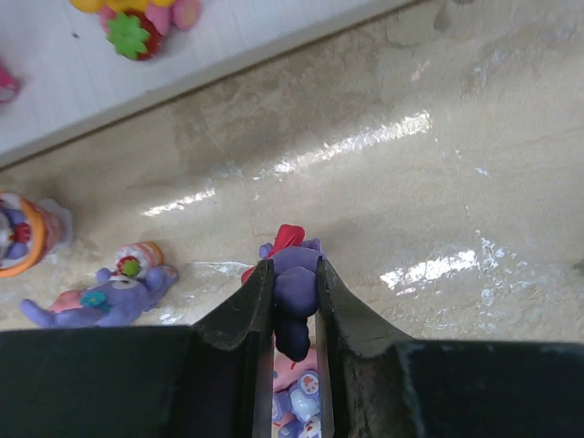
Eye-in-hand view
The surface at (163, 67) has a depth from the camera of 174 millimeters.
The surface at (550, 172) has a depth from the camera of 219 millimeters.
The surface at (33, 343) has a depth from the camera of 33 millimeters.
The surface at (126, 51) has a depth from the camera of 152 millimeters.
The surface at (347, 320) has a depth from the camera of 84 millimeters.
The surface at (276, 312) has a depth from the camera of 118 millimeters.
